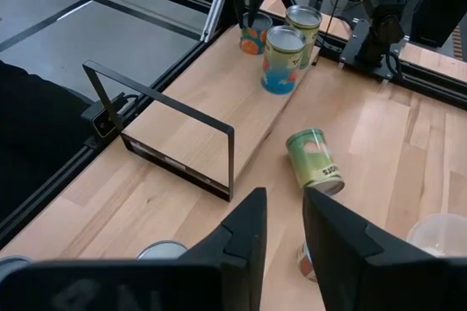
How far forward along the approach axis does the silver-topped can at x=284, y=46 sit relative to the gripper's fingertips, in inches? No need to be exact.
15 in
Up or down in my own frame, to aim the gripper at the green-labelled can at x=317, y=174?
down
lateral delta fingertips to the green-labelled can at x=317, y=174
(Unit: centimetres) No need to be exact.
right 7 cm
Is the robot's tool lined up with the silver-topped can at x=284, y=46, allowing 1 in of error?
no
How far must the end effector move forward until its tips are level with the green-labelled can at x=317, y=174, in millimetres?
280 mm
